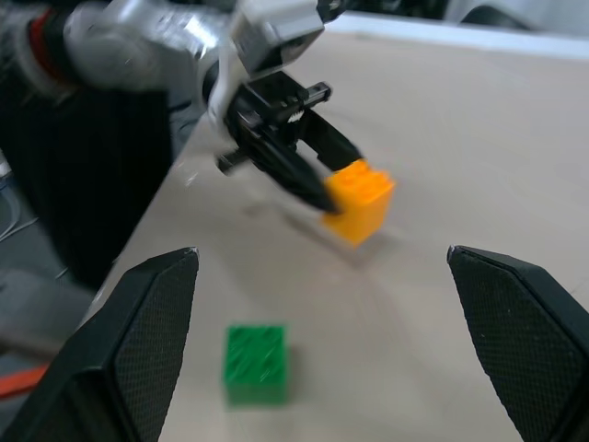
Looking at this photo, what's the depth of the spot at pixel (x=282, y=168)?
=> Approximately 22.4 centimetres.
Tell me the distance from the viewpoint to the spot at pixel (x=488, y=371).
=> The camera is 8.3 centimetres from the spot at pixel (x=488, y=371).
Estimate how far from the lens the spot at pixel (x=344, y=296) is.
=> It's roughly 23.7 centimetres from the lens.
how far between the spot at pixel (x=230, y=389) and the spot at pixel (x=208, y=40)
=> I get 22.7 centimetres.
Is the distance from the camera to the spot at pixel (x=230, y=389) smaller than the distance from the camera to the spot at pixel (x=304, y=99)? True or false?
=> true
